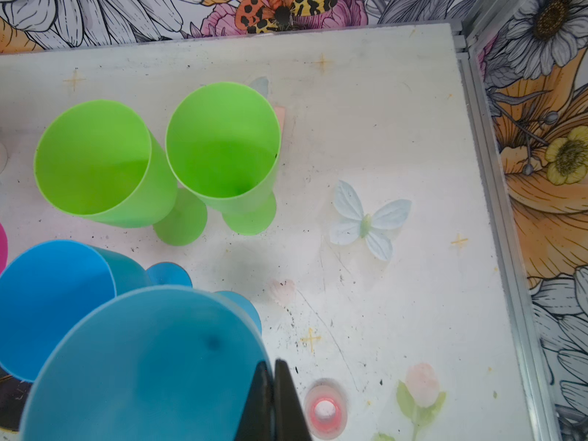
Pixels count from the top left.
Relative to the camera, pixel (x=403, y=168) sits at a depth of 36 cm.
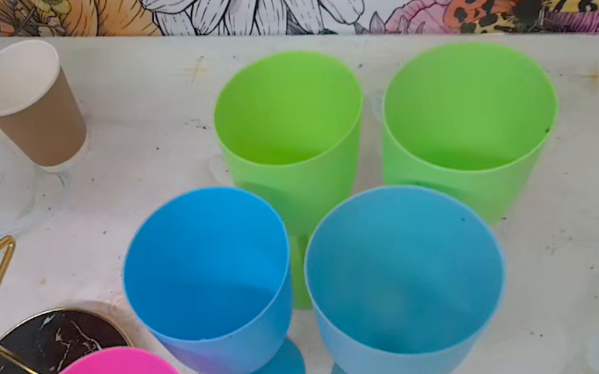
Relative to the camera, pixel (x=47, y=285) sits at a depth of 44 cm.
